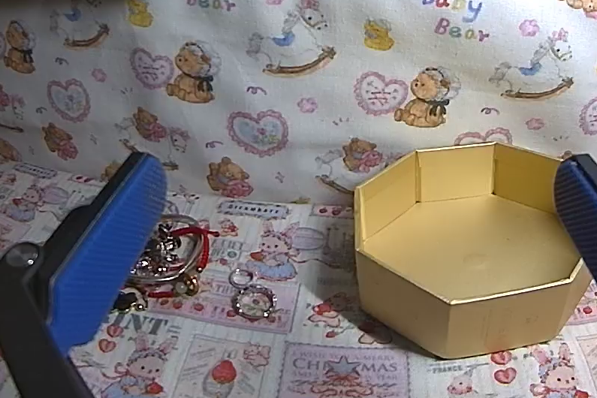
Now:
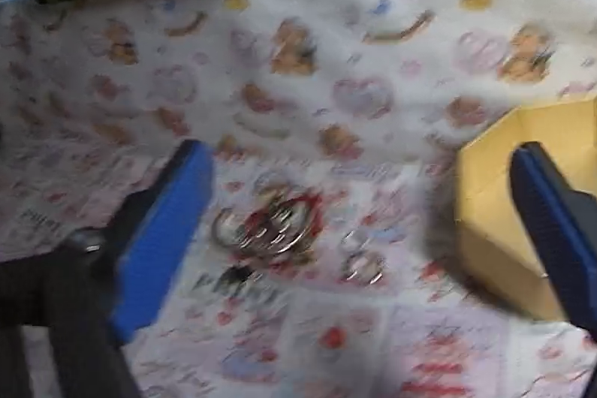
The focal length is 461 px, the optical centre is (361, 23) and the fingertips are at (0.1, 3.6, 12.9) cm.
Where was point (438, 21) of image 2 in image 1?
[340, 58]
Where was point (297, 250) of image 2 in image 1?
[182, 282]
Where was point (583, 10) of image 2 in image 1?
[486, 55]
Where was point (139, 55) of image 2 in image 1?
[36, 64]
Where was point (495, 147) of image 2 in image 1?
[393, 189]
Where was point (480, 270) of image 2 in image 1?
[381, 308]
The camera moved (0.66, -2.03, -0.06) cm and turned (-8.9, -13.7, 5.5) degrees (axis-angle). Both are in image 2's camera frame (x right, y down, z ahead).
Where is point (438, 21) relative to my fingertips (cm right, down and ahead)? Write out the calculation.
In image 1: (340, 58)
Lens distortion: small
Corrected for the turn = (340, 58) rotated by (8.9, 13.7, -5.5) degrees = (451, -18)
Shift in y = -18 - 21 = -39 px
Pixels from centre = -18 - 23 = -41 px
Depth = (focal length * move down - pixels from centre * move ahead) / shift = (461 * (-2.03) - (-41) * (-0.06)) / (-39) = (-935.83 - 2.46) / (-39) = -938.29 / (-39) = 24.1 cm
Right of the camera = (x - centre x) * depth / focal length = (438 - 361) * 24.1 / 461 = 4.0 cm
Down from the camera = (y - centre y) * depth / focal length = (21 - 23) * 24.1 / 461 = -0.1 cm
Offset = (right, down, depth) - fingertips = (4.0, -0.1, 24.1) - (0.1, 3.6, 12.9) = (3.9, -3.7, 11.2) cm
Between the fingers? no
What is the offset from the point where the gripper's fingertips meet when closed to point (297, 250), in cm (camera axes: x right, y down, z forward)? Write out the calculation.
In image 1: (182, 282)
Lens distortion: too large to triangulate
Estimated depth: about 23.2 cm
Right of the camera: about -3.5 cm
Down from the camera: about 12.6 cm
Offset = (right, down, depth) - fingertips = (-3.5, 12.6, 23.2) - (0.1, 3.6, 12.9) = (-3.6, 9.0, 10.3) cm
Between the fingers? no
